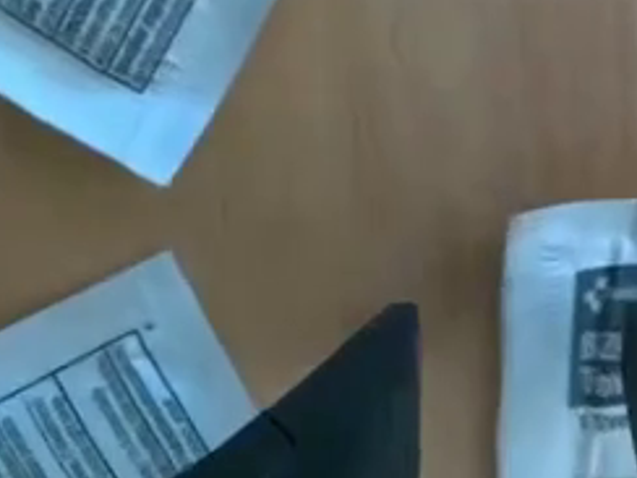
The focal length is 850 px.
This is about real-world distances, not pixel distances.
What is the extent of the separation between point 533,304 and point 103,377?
0.055m

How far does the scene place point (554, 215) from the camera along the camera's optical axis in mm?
108

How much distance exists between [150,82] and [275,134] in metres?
0.015

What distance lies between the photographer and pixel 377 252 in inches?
4.28

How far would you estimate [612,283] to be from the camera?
0.366 feet

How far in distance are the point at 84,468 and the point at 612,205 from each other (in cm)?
7.5

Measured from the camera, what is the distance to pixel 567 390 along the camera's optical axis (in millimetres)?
115

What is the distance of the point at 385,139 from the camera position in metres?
0.105

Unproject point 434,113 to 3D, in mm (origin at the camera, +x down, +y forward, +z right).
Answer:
(-16, 104, 15)

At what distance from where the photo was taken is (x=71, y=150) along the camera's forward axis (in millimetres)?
103

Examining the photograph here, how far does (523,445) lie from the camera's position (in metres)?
0.116

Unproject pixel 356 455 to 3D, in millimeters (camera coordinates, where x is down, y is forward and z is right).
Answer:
(17, 69, 3)

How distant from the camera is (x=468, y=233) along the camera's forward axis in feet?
0.357

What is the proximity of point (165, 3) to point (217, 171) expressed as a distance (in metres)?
0.020

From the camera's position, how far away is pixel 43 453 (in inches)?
4.41

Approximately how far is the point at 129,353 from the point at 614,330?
6.3 centimetres

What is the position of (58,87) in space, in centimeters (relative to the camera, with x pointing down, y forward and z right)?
(-1.7, 10.0, -2.8)

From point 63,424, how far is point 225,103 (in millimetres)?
44
